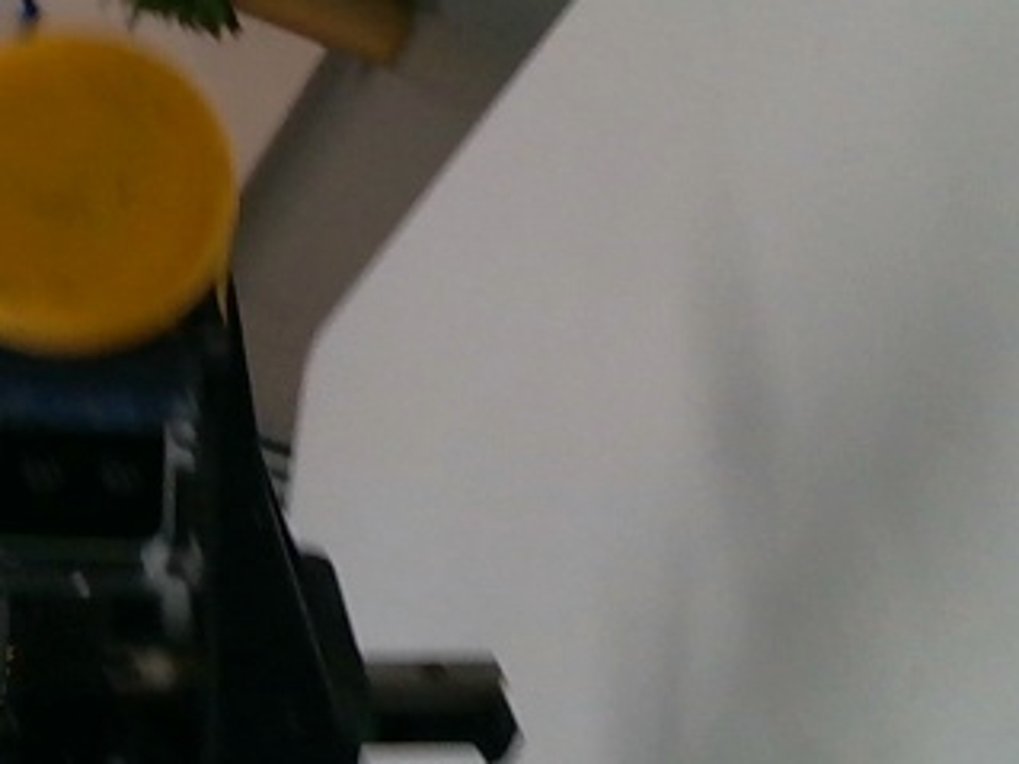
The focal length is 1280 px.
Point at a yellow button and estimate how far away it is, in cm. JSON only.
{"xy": [65, 174], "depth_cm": 13.3}
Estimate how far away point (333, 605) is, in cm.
21.3
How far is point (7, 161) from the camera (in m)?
0.132
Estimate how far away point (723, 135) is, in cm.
48.6
